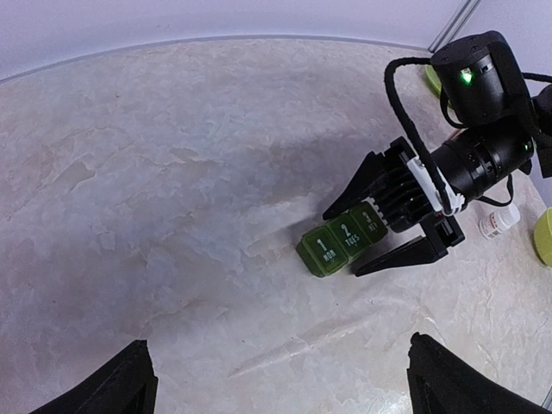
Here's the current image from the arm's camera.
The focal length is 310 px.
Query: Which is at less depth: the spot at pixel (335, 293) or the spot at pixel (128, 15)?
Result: spot at pixel (335, 293)
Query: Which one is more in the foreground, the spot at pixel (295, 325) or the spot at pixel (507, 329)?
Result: spot at pixel (295, 325)
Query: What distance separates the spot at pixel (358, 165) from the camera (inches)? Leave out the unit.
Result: 13.8
